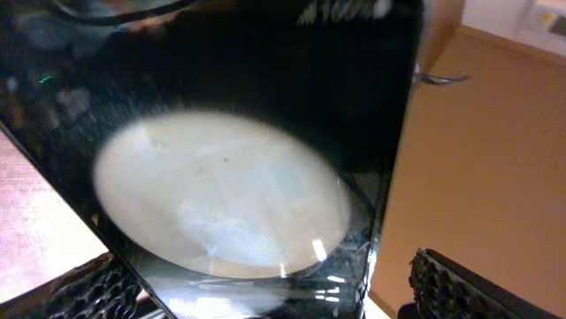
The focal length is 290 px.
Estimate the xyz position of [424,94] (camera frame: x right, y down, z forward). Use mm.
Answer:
(436, -203, 882)

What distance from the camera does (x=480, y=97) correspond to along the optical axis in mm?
807

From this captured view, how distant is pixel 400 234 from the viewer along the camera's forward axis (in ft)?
2.870

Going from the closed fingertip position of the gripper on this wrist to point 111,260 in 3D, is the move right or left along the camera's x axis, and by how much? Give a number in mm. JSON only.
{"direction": "left", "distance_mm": 47}

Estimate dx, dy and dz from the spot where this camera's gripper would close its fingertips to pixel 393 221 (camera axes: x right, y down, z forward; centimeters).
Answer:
(34.3, 15.8, 79.3)

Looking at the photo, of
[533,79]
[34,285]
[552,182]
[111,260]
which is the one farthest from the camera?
[533,79]

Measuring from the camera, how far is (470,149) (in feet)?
2.624

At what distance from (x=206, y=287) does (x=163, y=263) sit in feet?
0.052

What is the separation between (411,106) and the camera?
2.948ft

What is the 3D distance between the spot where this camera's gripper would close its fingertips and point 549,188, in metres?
0.897

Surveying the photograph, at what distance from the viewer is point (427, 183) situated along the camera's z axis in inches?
33.34

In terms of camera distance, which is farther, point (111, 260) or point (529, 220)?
point (529, 220)

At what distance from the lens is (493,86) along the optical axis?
798mm

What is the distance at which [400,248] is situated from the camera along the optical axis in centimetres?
87.2

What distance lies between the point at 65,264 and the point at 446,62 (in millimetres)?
1010

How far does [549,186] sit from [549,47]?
0.361 meters

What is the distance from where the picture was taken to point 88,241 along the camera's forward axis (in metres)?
0.244

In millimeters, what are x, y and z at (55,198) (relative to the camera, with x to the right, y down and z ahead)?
(-162, 27, 201)

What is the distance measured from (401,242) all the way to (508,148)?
0.387 m

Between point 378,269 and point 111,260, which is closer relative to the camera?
point 111,260

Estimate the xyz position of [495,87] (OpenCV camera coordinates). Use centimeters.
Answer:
(59.2, -20.3, 79.4)

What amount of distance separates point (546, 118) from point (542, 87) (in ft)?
0.277

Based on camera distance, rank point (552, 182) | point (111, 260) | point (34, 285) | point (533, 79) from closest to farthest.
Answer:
point (111, 260), point (34, 285), point (552, 182), point (533, 79)

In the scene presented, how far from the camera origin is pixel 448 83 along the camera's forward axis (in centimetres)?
85.3

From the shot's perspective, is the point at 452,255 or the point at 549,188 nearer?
the point at 549,188

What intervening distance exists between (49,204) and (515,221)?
935mm

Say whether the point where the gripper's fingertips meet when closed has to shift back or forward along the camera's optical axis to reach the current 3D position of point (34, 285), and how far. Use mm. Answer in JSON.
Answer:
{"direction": "forward", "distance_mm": 133}
